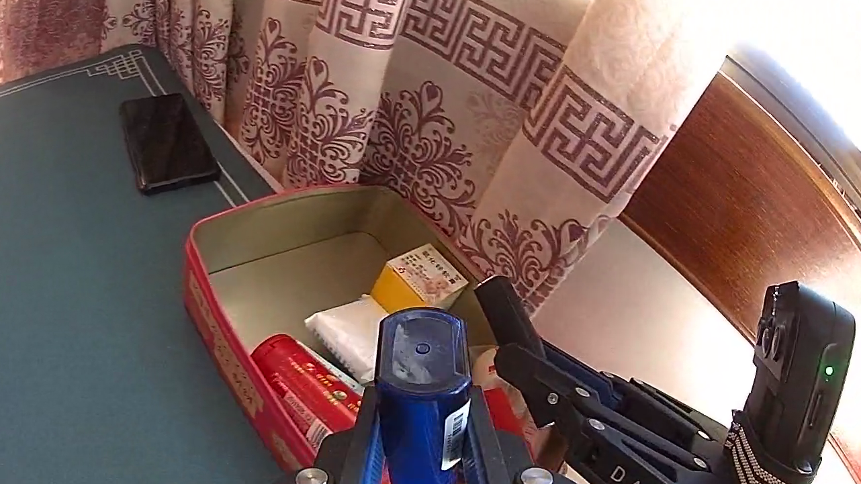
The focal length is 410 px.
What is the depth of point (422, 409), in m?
0.087
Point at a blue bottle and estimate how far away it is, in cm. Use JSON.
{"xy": [423, 359], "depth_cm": 9.2}
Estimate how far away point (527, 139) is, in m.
0.218
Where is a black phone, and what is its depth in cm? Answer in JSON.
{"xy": [169, 153], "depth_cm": 31.5}
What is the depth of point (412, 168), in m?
0.309
